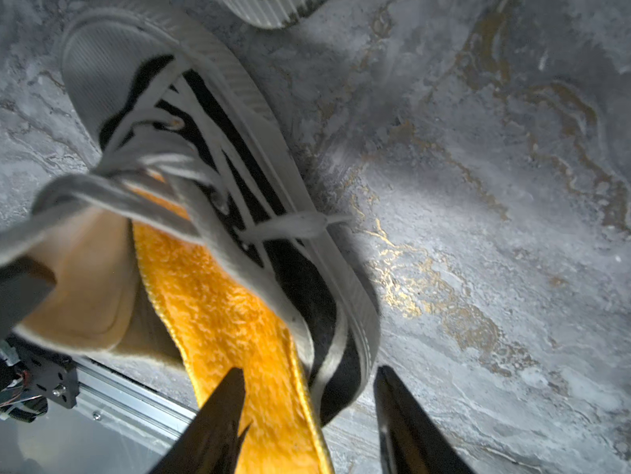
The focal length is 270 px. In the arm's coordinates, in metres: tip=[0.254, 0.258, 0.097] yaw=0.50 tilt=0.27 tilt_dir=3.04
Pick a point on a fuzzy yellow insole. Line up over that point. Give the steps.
Fuzzy yellow insole: pixel (209, 330)
Where the gripper would land: (343, 269)
Error right in the image: about -0.053 m
Error up in the image: about -0.002 m
Image right, in the arm's axes = (cos(yaw), sin(yaw)) = (cos(0.50), sin(0.50)) = (0.878, 0.479)
Image up, in the arm's axes = (-sin(yaw), cos(yaw)) = (-0.479, 0.878)
Move = error right * image right + error up * image up = -0.053 * (0.878, 0.479) + (-0.002) * (-0.479, 0.878) = (-0.046, -0.027) m
Goal = tip + move = (0.254, 0.258) + (-0.046, -0.027) = (0.208, 0.231) m
Length of the move = sqrt((-0.046)^2 + (-0.027)^2) = 0.053 m
Lined up already (within 0.02 m)? 0.053 >= 0.02, so no
